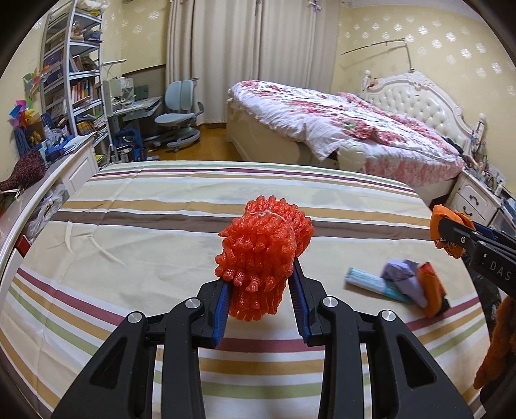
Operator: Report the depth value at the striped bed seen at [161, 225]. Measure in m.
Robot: 0.233
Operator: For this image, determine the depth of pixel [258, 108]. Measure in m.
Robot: 1.035
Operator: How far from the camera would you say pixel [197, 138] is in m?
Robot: 2.123
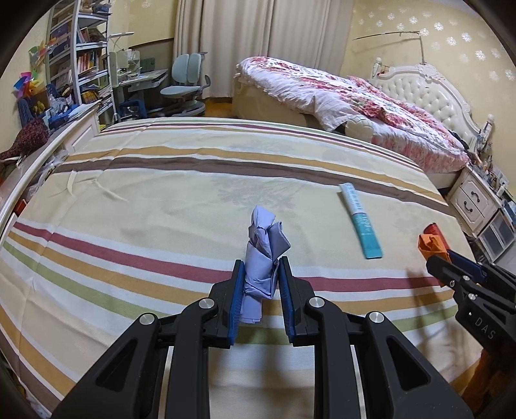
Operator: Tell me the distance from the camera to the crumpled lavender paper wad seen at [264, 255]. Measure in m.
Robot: 0.114
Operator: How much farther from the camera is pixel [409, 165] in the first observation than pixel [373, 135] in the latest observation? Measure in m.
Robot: 0.148
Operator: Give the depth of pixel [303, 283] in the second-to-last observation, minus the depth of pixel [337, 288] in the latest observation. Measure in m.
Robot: -0.049
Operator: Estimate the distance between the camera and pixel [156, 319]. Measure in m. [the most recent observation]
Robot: 0.064
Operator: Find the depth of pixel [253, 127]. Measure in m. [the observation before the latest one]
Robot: 1.307
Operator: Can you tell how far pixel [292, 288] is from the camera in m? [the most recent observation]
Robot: 0.088
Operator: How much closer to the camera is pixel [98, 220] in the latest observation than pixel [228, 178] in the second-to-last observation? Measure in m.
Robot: 0.173
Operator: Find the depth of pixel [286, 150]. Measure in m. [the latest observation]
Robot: 0.279
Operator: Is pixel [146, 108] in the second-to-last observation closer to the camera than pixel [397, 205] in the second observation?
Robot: No.
